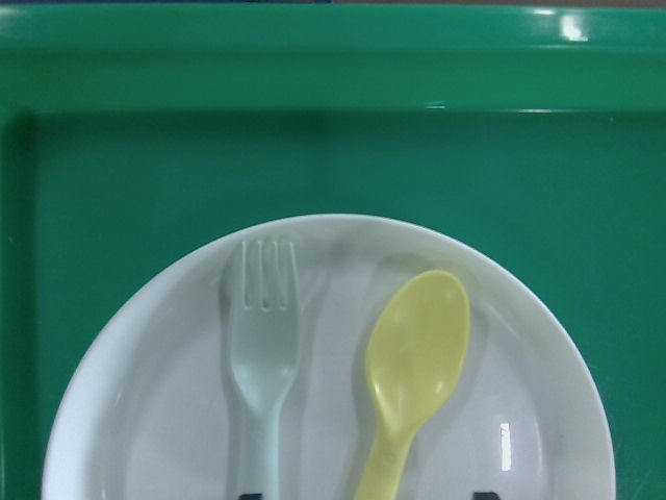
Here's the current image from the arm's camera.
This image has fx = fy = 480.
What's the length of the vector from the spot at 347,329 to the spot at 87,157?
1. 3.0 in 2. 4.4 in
2

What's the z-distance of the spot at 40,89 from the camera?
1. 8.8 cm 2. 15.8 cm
2

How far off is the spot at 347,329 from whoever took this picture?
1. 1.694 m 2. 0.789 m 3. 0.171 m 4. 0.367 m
3

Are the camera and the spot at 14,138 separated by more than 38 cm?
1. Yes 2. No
2

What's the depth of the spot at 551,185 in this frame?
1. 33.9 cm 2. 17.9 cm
2

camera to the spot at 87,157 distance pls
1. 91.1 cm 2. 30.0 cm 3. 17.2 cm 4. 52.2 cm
3

